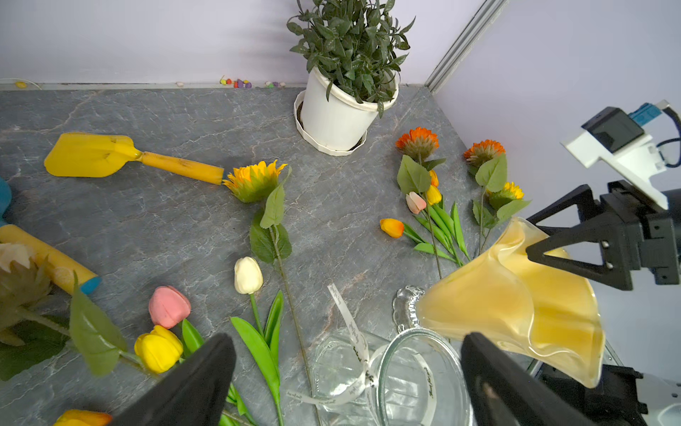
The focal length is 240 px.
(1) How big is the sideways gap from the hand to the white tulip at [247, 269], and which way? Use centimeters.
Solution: left 12.5
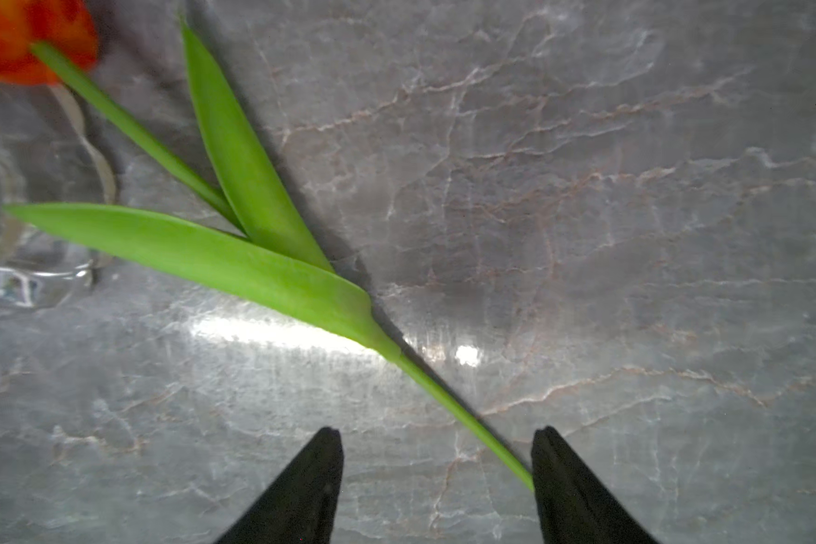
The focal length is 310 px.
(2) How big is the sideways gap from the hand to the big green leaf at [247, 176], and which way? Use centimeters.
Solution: left 5.9
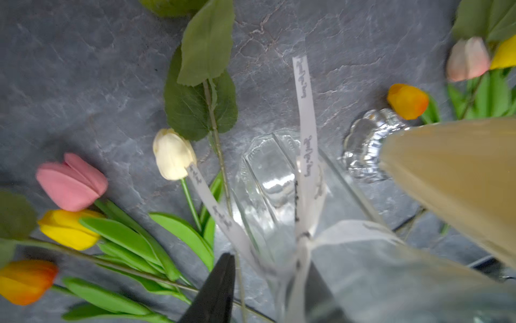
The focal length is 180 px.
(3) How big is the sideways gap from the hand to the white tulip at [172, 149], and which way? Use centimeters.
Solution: left 7.7
